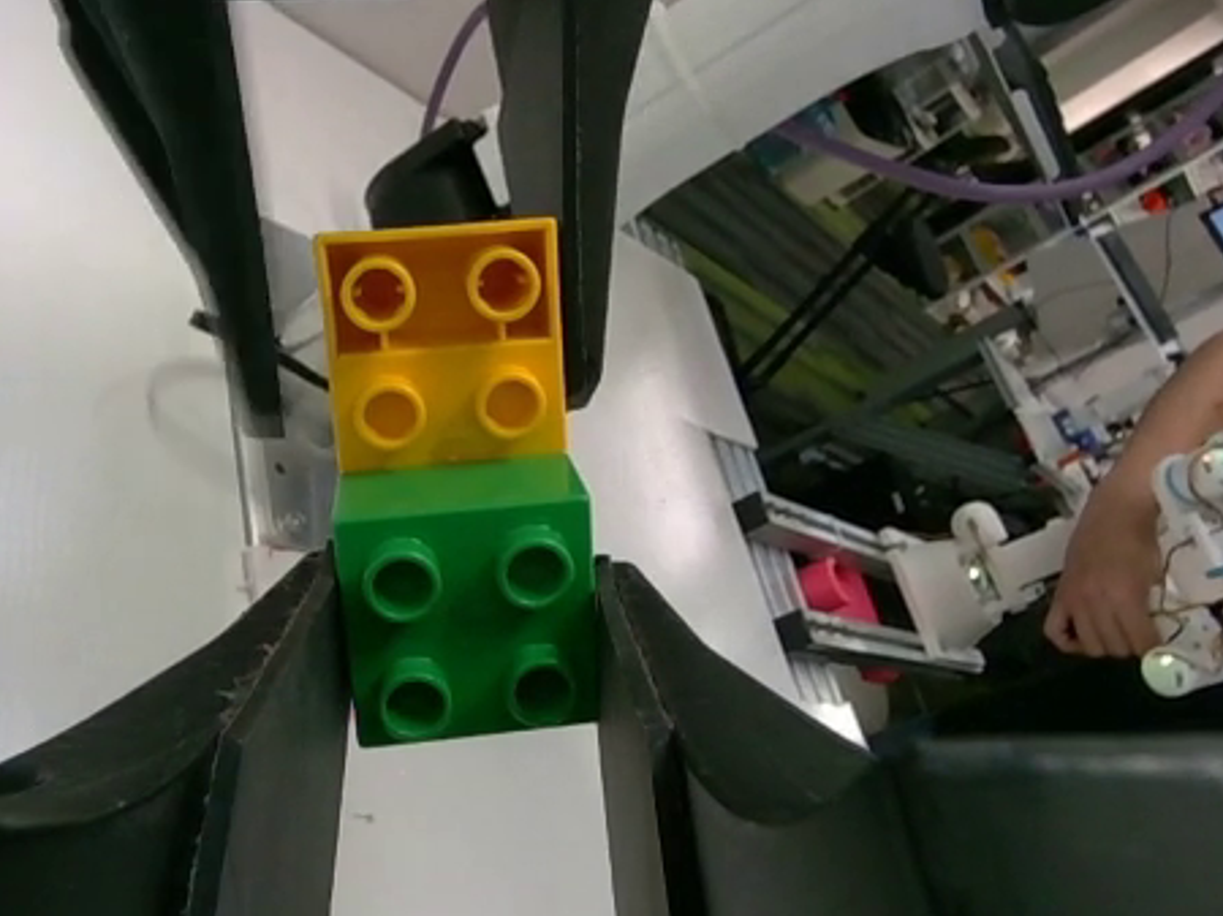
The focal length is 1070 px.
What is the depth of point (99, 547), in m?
0.418
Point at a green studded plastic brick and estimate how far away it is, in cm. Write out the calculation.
Pixel: (463, 558)
Opposite edges: (456, 464), (480, 732)
Apparent size = √((480 − 456)² + (732 − 464)²) = 269 px
Real size ≈ 3.4 cm
Distance = focal length × real size / apparent size = 1070 × 3.4 / 269 = 13.5 cm
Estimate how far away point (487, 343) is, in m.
0.140
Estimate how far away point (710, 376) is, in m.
0.999
